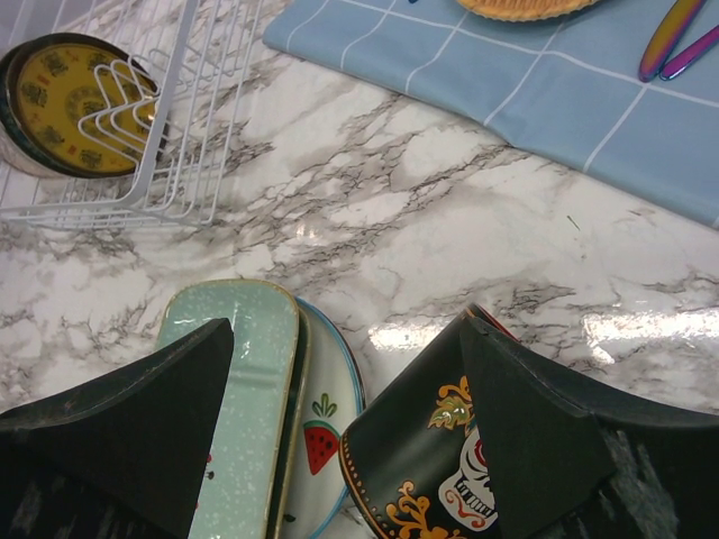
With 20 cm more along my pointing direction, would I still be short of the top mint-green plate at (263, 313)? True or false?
False.

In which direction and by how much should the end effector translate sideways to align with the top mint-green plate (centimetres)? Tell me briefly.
It comes to 6.9 cm left.

